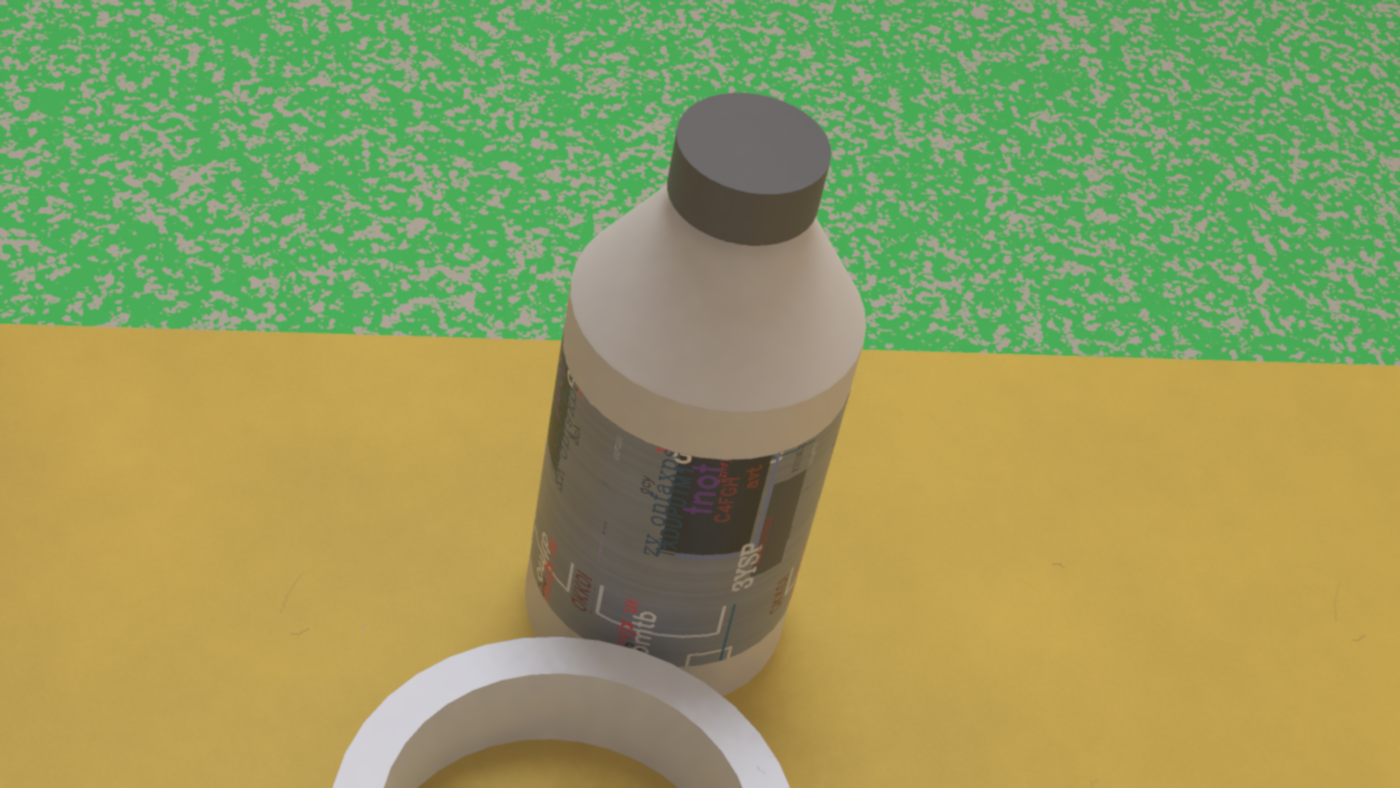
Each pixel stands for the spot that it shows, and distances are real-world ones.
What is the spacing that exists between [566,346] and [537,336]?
4.302 ft

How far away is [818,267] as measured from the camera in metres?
0.438

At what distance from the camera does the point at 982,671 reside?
52.4 centimetres

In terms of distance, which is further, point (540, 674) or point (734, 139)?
point (540, 674)

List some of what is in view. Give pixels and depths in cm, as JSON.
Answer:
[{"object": "bottle", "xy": [698, 401], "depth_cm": 43.4}]

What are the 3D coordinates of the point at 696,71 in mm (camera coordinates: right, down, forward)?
(-3, -293, 2033)

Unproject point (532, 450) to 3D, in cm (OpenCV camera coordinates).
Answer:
(-4.1, 1.4, 55.1)

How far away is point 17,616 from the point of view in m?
0.494

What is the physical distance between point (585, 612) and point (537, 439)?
7.7 centimetres

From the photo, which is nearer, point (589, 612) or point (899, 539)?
point (589, 612)

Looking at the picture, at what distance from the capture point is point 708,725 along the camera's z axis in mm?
472

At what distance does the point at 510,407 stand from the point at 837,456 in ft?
0.274

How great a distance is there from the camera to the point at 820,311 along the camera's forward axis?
439 millimetres

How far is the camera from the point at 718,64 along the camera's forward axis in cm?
204.5

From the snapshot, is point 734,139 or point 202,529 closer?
point 734,139

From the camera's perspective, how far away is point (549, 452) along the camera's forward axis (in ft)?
1.572

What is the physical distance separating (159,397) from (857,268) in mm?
1363

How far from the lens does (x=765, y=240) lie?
424mm
